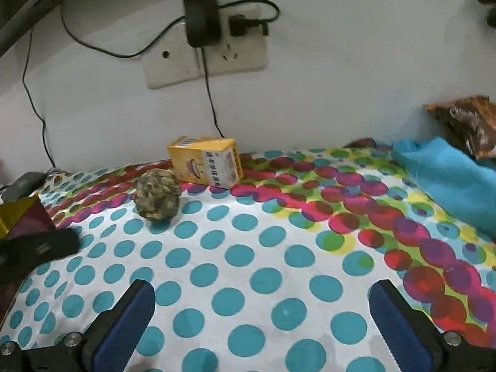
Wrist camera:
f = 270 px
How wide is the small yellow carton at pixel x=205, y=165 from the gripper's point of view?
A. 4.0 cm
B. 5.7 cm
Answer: B
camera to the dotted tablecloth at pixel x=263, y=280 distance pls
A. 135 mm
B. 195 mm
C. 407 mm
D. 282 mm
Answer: B
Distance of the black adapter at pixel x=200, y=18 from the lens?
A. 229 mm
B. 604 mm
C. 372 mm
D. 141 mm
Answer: A
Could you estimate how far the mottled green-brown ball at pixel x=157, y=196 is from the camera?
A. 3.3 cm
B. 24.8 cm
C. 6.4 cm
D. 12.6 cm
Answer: B
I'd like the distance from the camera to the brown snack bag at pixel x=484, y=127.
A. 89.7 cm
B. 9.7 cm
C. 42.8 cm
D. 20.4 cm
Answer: D
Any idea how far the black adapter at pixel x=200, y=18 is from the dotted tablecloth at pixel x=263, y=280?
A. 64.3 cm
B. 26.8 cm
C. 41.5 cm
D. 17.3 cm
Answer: B
